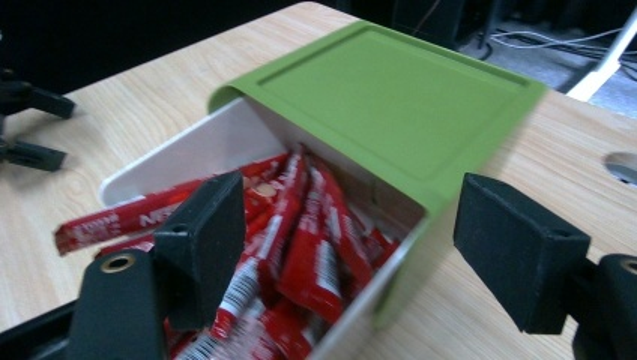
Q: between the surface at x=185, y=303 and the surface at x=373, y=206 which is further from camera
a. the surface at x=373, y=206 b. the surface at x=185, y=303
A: a
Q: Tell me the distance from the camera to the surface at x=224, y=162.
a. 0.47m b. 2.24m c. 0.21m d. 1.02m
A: c
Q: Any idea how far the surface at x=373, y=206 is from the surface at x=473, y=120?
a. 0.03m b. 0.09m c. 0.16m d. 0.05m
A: b
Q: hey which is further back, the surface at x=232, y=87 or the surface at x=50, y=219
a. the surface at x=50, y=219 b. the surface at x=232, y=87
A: a
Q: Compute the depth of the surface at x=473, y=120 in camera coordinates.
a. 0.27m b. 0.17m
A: b
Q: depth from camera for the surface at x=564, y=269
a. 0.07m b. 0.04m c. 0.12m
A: a
